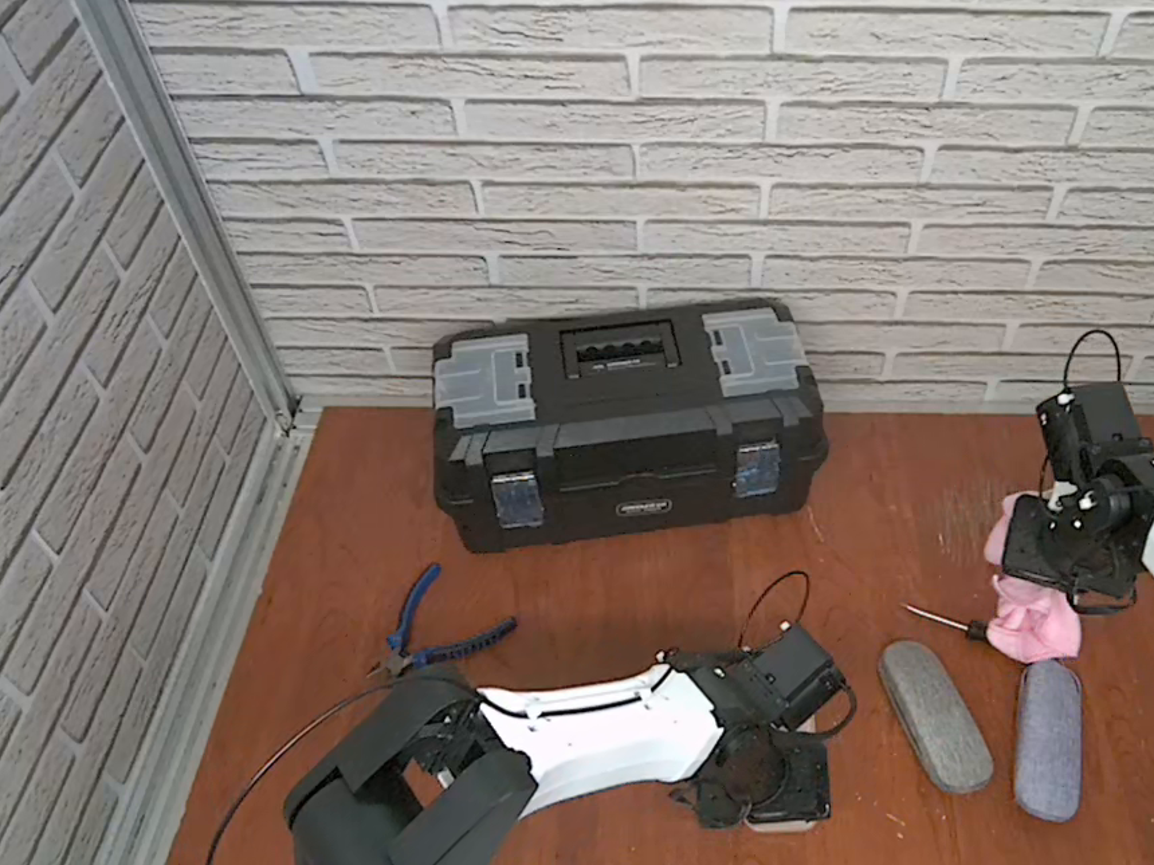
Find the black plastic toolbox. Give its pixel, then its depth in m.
(619, 423), 0.974 m
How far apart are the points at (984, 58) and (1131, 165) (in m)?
0.21
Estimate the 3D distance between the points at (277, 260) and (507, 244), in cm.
26.9
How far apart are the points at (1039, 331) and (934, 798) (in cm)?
59.1
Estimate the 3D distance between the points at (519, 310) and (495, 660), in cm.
42.6
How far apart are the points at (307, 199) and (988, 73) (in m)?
0.71
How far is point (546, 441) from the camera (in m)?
0.97
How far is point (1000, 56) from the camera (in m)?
0.92
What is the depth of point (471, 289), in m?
1.14
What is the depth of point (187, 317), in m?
1.05
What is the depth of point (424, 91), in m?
0.95
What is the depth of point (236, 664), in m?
1.00
